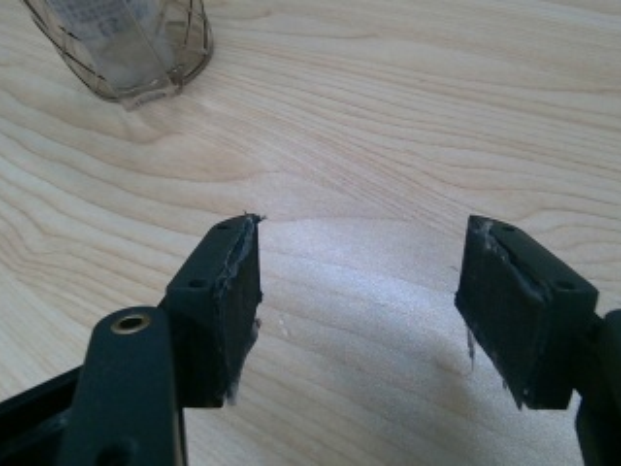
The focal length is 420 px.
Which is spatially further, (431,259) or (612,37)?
(612,37)

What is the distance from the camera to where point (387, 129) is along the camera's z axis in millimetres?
173

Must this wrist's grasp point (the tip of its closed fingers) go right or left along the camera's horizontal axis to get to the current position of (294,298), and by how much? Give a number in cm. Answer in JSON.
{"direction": "left", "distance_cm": 1.9}

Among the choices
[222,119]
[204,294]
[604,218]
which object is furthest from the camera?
[222,119]

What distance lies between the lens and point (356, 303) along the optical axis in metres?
0.133

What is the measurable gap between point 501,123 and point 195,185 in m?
0.126

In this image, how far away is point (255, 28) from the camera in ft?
0.755

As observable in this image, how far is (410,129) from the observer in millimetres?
171

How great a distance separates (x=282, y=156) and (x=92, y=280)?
8.5cm

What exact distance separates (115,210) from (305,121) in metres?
0.086

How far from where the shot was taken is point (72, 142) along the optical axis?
199mm

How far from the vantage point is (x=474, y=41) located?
0.196m

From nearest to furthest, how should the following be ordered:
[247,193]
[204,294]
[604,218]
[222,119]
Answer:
[204,294]
[604,218]
[247,193]
[222,119]

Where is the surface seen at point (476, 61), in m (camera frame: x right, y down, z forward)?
(0.076, -0.078, 0.188)

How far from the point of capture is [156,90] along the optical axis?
0.664 ft

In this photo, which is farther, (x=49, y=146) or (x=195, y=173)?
(x=49, y=146)

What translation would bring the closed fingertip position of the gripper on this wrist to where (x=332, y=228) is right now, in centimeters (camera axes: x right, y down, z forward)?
(-0.5, -0.8, 3.9)

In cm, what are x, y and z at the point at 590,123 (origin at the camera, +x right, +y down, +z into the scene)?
(10.9, -4.3, 15.9)

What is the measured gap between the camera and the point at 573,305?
68 mm

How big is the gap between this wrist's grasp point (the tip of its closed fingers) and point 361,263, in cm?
2.9

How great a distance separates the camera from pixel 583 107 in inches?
6.45

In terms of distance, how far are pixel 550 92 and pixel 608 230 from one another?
69mm

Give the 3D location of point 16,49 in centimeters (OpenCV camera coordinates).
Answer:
(-17.3, -10.8, 25.4)

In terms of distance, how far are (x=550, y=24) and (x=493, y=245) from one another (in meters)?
0.168

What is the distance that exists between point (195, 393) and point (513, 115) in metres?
0.157

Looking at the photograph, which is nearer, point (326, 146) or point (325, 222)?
point (325, 222)

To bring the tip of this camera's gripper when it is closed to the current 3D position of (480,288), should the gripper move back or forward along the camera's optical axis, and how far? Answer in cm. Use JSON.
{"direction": "back", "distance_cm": 2.0}
